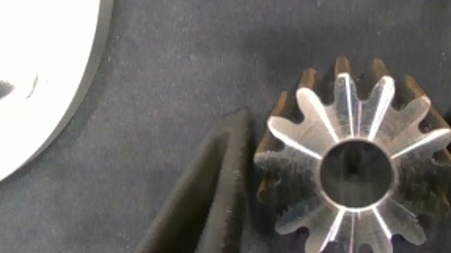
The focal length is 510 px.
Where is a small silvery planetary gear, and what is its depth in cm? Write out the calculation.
Pixel: (360, 175)
Edge pixels: (273, 115), (437, 213)
Apparent size = √((437 - 273)² + (213 - 115)²) = 191 px
Actual size ≈ 4.1 cm
Depth = focal length · actual size / apparent size = 510 · 4.1 / 191 = 10.9 cm
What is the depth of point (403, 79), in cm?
12.3
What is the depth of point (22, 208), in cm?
14.3
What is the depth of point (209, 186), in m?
0.096
